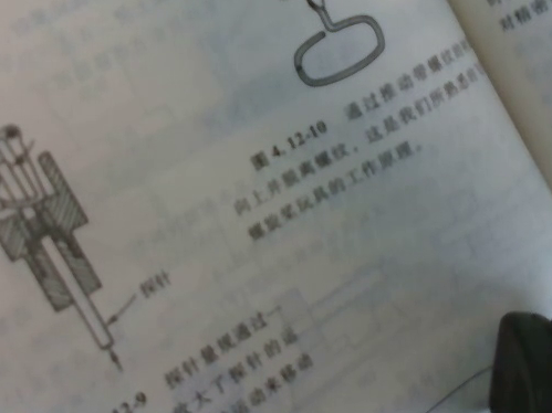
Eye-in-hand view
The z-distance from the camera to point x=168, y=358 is 0.104 m.
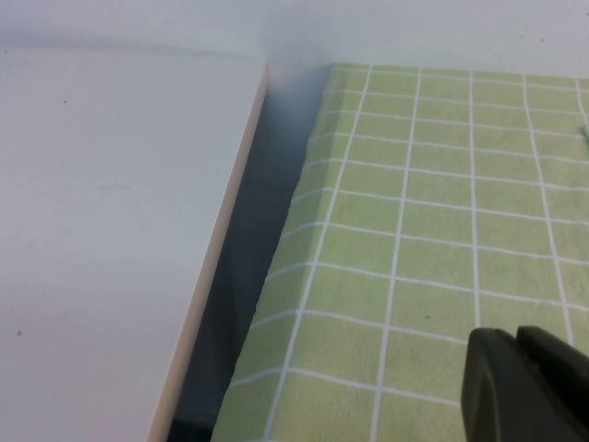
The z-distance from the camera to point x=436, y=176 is 0.414 m.
